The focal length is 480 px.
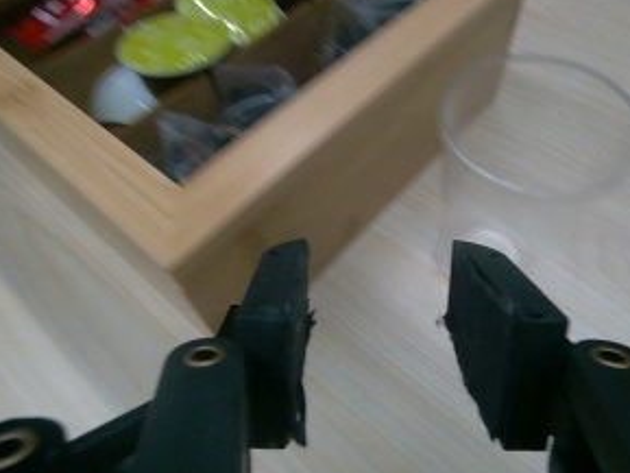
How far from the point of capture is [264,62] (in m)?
0.242

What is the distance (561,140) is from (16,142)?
241 mm

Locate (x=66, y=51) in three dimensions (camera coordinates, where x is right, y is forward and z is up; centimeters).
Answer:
(-12.2, 24.1, 9.1)

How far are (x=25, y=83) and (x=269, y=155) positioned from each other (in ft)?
0.380

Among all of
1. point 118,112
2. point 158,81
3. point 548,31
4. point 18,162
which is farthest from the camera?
point 548,31

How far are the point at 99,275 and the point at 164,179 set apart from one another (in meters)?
0.112

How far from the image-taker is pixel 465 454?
7.42 inches

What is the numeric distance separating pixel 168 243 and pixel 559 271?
0.609 ft

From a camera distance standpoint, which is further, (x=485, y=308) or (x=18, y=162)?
(x=18, y=162)

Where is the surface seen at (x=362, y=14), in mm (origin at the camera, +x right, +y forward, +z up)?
(24, 233, 109)

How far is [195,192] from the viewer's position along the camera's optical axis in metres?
0.164

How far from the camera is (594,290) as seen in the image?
22.2 cm

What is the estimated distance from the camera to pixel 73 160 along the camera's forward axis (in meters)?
0.177

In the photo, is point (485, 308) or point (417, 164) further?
point (417, 164)

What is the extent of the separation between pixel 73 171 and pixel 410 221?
0.527 ft

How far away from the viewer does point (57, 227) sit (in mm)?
273

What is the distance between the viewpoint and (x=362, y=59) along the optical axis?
198 mm

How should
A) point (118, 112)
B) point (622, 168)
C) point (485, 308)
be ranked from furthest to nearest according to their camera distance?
point (118, 112)
point (622, 168)
point (485, 308)

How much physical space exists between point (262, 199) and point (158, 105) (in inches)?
3.20

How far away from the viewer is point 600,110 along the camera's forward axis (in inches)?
6.84

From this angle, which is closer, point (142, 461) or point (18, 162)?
point (142, 461)

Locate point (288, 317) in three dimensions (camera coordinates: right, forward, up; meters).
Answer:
(-0.004, 0.074, -0.013)

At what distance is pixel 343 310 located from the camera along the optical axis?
0.229 meters
